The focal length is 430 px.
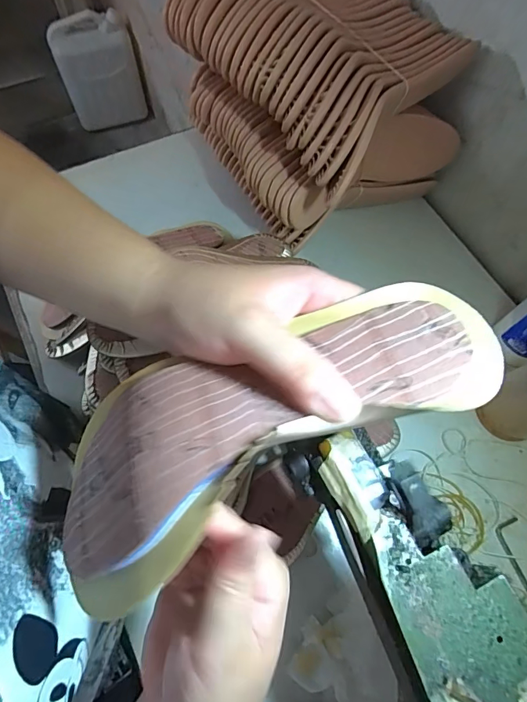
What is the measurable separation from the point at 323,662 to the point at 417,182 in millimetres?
502

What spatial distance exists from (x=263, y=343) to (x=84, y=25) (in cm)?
171.2

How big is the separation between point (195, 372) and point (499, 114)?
1.359ft

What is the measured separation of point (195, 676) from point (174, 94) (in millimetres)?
1621

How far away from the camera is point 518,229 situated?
475 millimetres

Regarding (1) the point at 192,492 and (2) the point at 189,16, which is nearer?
(1) the point at 192,492

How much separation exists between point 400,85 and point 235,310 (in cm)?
30.8

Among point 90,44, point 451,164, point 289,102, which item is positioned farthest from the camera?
point 90,44

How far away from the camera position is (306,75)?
1.160 feet

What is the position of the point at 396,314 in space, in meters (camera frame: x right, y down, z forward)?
(0.062, -0.017, 0.201)

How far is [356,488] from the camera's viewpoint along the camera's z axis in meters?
0.240

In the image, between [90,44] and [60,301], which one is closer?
[60,301]

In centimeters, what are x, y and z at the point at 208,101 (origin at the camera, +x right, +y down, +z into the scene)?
(-6.0, -27.6, 47.1)

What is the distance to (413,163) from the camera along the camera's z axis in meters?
0.486

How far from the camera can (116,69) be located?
1473 mm

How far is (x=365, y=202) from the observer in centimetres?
54.2

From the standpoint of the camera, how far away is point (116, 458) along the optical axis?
202 millimetres

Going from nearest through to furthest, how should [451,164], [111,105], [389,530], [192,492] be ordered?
[192,492] < [389,530] < [451,164] < [111,105]

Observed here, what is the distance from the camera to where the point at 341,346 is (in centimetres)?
20.1

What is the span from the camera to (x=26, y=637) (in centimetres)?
20.0

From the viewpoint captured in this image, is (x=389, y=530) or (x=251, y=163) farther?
(x=251, y=163)

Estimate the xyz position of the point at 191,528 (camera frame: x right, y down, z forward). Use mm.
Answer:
(-29, 72, 173)

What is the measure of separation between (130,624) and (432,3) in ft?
2.165
